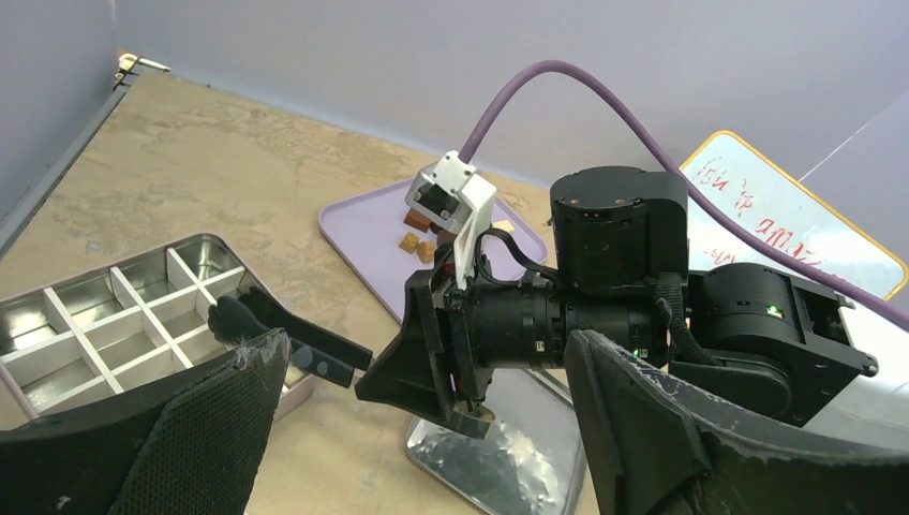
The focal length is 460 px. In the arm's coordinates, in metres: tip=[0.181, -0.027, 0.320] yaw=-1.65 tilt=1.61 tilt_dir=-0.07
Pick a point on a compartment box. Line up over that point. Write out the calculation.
Compartment box: at (105, 332)
Where the gripper would land: below the image
Error right in the image ~ -0.183 m
Error up in the image ~ 0.128 m
Image right, in the arm's axes = (cos(yaw), sin(yaw)) = (cos(-1.65), sin(-1.65)) = (-0.079, -0.997)
Image up, in the arm's axes = (-sin(yaw), cos(yaw)) = (0.997, -0.079)
Move = error right * image right + error up * image up = -0.183 * (-0.079, -0.997) + 0.128 * (0.997, -0.079) = (0.142, 0.172) m
Target = tip + move = (0.181, -0.027) + (0.142, 0.172) = (0.323, 0.145) m
Distance to move = sqrt(0.142**2 + 0.172**2) = 0.223 m
Lined up already (within 0.02 m)? 0.223 >= 0.02, so no
